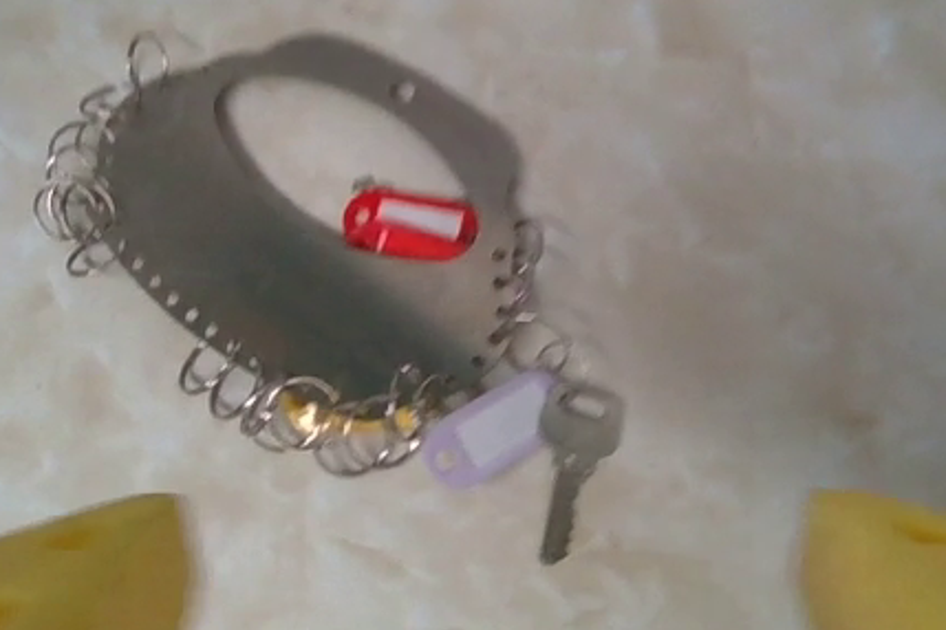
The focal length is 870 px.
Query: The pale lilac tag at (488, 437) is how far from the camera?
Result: 26.8 centimeters
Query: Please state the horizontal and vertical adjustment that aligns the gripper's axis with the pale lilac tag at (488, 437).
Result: Left: 0.1 centimeters, down: 10.8 centimeters
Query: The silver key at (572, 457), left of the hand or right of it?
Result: Right
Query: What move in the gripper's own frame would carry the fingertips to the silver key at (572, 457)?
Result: Right: 2.4 centimeters, down: 11.2 centimeters, forward: 13.7 centimeters
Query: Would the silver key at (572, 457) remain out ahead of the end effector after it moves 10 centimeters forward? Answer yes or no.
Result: Yes
